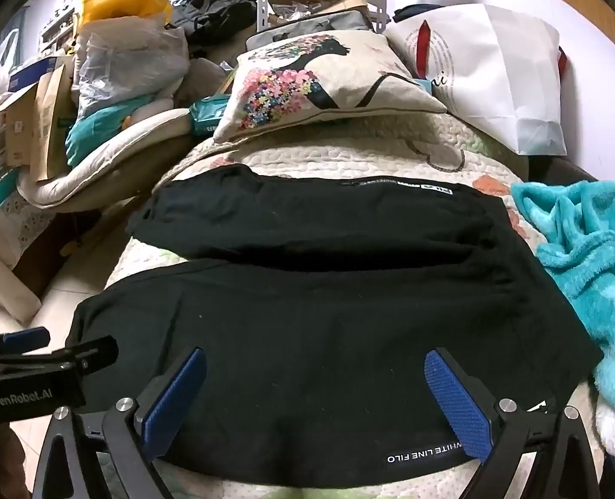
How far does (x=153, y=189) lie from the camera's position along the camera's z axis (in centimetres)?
46.2

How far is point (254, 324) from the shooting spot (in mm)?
194

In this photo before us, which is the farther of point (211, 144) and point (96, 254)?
point (96, 254)

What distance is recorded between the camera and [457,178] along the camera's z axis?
374 mm

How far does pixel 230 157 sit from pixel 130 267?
250mm

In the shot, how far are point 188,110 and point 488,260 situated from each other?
595mm

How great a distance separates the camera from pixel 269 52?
42.6 centimetres

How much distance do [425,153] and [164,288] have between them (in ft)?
1.46

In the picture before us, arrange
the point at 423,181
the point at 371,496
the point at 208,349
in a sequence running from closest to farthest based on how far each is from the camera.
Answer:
the point at 371,496, the point at 208,349, the point at 423,181

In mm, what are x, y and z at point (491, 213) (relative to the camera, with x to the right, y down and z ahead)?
(222, -49, 263)

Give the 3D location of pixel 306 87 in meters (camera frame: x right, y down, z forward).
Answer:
(-0.003, -0.256, 0.362)

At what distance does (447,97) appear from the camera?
45.3 centimetres

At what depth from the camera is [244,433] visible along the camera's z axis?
0.429ft

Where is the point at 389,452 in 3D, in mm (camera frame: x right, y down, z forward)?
(48, 119, 117)

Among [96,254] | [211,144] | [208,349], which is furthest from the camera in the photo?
[96,254]

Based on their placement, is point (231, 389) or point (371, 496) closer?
point (371, 496)

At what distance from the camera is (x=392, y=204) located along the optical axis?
28.9cm

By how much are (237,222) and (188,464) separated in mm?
238

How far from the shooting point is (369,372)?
16.1 cm

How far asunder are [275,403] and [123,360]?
0.440 ft

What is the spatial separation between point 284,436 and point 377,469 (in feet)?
0.20

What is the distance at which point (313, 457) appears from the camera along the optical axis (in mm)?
119

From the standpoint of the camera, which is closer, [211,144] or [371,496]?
[371,496]
